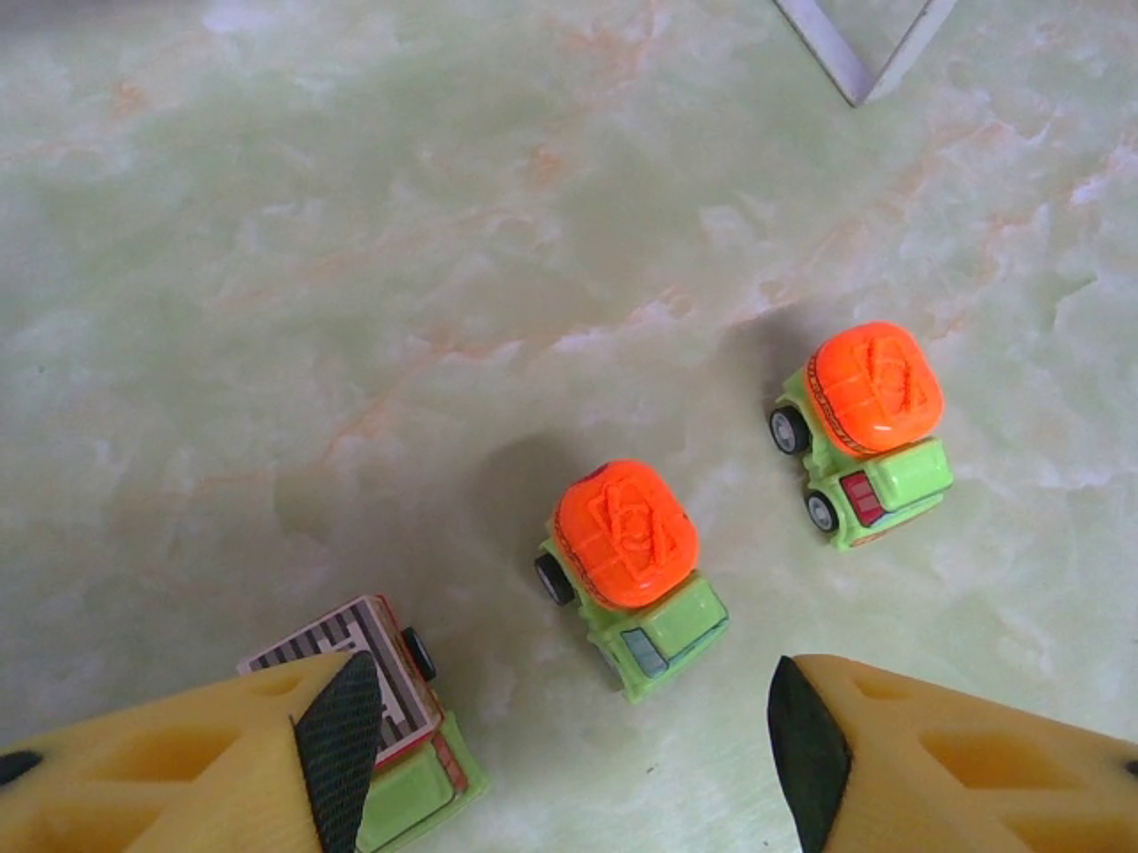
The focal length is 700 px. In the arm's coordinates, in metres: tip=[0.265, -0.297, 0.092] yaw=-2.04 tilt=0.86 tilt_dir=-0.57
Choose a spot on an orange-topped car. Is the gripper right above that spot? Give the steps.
Orange-topped car: pixel (623, 546)
Going straight down, the gripper lands at: (539, 655)
Gap right in the picture: about 0.014 m
Gap up in the picture: about 0.021 m
Picture right, in the arm's axes = (cos(yaw), sin(yaw)) = (cos(-2.04), sin(-2.04)) = (-0.452, -0.892)
Picture up, in the arm's axes = (-sin(yaw), cos(yaw)) = (0.892, -0.452)
Move = gap right * picture right + gap up * picture up = 0.014 * (-0.452, -0.892) + 0.021 * (0.892, -0.452) = (0.012, -0.022) m
Goal = tip + move = (0.265, -0.297) + (0.012, -0.022) = (0.277, -0.319) m
Distance to move = sqrt(0.012^2 + (-0.022)^2) = 0.025 m
Lined up (within 0.02 m)? 0.025 >= 0.02, so no
